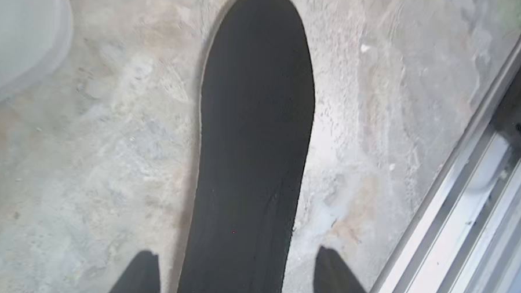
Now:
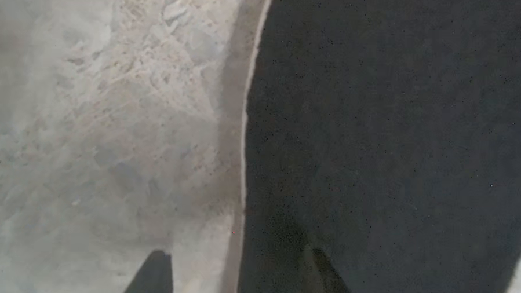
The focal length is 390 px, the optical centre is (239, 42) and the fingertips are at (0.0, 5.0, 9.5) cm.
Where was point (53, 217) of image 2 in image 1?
[121, 146]
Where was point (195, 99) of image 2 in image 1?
[181, 94]
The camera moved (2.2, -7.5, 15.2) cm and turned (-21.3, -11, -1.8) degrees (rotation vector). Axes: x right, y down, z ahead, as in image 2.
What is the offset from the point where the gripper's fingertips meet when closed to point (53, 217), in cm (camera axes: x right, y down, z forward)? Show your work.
Same point in image 1: (121, 146)
Lens distortion: small
Without the rotation = (121, 146) rotated by (21.3, 11, 1.8) degrees = (201, -5)
Parallax in y = -5 - 217 = -222 px
Pixels from centre = -5 - 42 = -47 px
Depth = (focal length × move down - pixels from centre × move ahead) / parallax = (390 × (-7.5) - (-47) × 15.2) / (-222) = (-2925 - (-714.4)) / (-222) = -2210.6 / (-222) = 10.0 cm
Right of the camera ≈ -4.8 cm
Down from the camera ≈ 4.2 cm
From the fingertips = (right, down, depth) - fingertips = (-4.8, 4.2, 10.0) - (0.0, 5.0, 9.5) = (-4.8, -0.8, 0.5) cm
Would the fingertips close on that exact spot? maybe
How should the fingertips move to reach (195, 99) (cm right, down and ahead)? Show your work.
Same point in image 1: (181, 94)
Lens distortion: small
Without the rotation = (181, 94) rotated by (21.3, 11, 1.8) degrees = (257, -54)
Parallax in y = -54 - 99 = -153 px
Pixels from centre = -54 - 42 = -96 px
Depth = (focal length × move down - pixels from centre × move ahead) / parallax = (390 × (-7.5) - (-96) × 15.2) / (-153) = (-2925 - (-1459.2)) / (-153) = -1465.8 / (-153) = 9.6 cm
Right of the camera = (x - centre x) × depth / focal length = (195 - 239) × 9.6 / 390 = -1.1 cm
Down from the camera = (y - centre y) × depth / focal length = (99 - 42) × 9.6 / 390 = 1.4 cm
From the fingertips = (right, down, depth) - fingertips = (-1.1, 1.4, 9.6) - (0.0, 5.0, 9.5) = (-1.1, -3.6, 0.1) cm
Would the fingertips close on that exact spot? no
